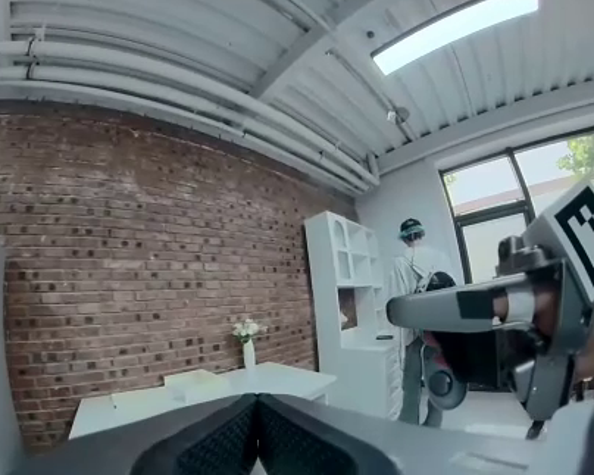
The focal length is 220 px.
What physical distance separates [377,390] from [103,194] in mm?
2202

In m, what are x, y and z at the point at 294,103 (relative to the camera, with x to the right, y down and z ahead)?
(0.009, -1.235, 1.985)

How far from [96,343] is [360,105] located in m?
2.803

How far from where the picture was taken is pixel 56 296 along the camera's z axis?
66.1cm

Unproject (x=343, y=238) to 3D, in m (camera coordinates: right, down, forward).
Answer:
(0.419, 0.007, 2.035)

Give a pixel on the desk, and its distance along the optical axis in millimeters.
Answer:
(137, 406), 604 millimeters

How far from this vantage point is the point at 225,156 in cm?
172.9

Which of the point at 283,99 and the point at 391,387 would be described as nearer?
the point at 391,387

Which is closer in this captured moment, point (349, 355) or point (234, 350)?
point (234, 350)

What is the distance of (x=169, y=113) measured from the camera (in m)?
1.323

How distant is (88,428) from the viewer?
1.210 ft

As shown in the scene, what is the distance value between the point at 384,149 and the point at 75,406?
3.742 m

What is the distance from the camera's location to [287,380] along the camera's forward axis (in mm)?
1026

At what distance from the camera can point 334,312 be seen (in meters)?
1.733

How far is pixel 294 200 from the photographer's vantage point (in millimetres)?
2211

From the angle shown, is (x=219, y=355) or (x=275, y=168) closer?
(x=219, y=355)

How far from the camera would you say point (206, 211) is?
145.1 cm

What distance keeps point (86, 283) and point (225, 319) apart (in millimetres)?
852
